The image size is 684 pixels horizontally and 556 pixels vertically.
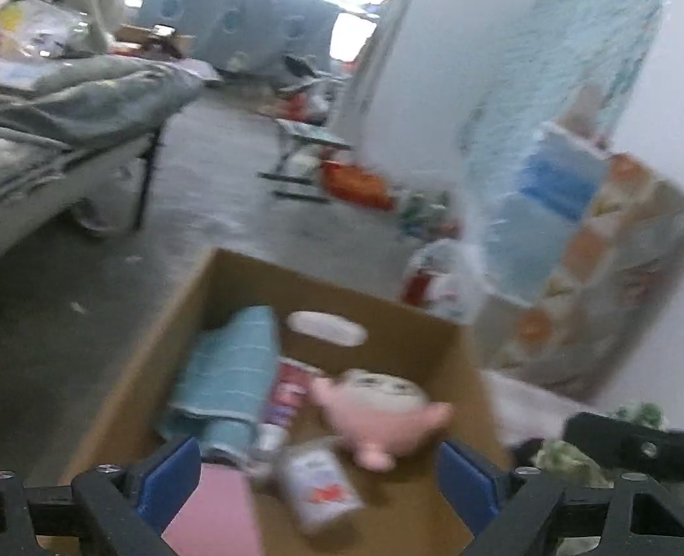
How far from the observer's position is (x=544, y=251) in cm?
106.2

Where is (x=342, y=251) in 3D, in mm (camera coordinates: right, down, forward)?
(0, -102, 1883)

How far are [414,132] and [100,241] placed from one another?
1.76 meters

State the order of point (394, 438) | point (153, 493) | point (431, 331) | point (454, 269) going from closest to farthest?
point (153, 493), point (394, 438), point (431, 331), point (454, 269)

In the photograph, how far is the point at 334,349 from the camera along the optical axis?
0.52 m

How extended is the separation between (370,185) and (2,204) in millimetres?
2030

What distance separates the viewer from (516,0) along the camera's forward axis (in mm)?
2125

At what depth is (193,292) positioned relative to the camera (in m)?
0.42

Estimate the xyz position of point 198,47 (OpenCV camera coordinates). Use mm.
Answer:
(-1142, -1922, 3559)

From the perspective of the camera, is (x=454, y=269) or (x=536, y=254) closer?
(x=536, y=254)

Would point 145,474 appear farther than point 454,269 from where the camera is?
No

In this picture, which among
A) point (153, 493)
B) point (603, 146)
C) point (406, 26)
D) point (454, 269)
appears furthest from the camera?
point (406, 26)

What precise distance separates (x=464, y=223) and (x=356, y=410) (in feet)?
6.18

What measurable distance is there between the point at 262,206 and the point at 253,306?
1.55m

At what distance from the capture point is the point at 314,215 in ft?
6.89

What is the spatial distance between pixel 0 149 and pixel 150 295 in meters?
0.73

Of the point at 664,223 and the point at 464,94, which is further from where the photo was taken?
the point at 464,94

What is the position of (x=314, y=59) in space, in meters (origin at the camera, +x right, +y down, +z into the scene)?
(-0.196, -1.708, 3.522)

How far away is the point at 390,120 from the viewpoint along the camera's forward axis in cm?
252.6

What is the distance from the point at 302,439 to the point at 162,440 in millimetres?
131

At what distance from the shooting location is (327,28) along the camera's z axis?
3511 mm

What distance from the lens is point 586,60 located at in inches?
55.20

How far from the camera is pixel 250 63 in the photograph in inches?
143.48
